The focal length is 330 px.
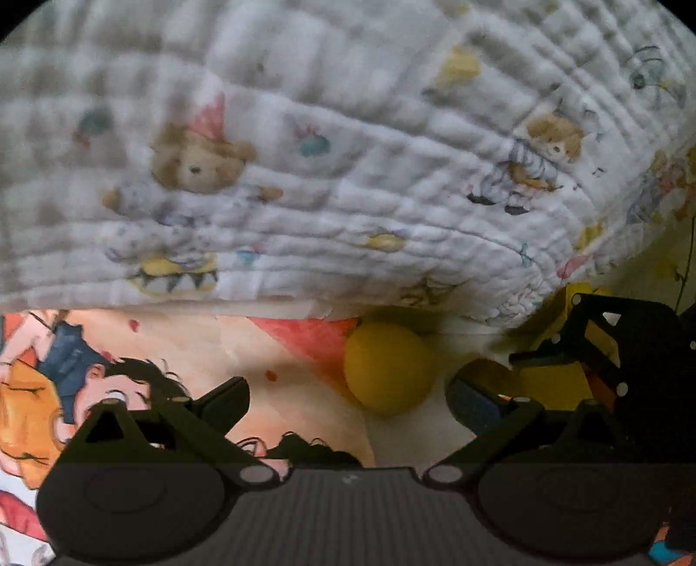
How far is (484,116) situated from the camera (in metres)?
0.09

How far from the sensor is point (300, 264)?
131mm

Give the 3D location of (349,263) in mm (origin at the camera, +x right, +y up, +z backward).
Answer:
(-1, 17, -139)

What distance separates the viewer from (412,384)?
0.622 ft

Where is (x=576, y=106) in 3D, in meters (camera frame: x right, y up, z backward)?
(0.084, 0.074, -0.082)

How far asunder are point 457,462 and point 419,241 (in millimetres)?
96

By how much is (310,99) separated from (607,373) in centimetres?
18.2

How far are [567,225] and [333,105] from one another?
5.24 inches

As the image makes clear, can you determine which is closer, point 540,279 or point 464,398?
point 464,398

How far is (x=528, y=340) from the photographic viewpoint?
0.30 meters

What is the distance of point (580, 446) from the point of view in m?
0.06

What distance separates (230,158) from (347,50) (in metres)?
0.04

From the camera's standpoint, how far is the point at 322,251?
12.9 centimetres

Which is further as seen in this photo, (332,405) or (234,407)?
(332,405)

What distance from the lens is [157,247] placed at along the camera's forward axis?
9.6cm

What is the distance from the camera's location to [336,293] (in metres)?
0.15

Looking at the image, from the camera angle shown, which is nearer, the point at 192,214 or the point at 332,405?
the point at 192,214

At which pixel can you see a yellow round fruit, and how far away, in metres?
(387, 368), 0.187 metres
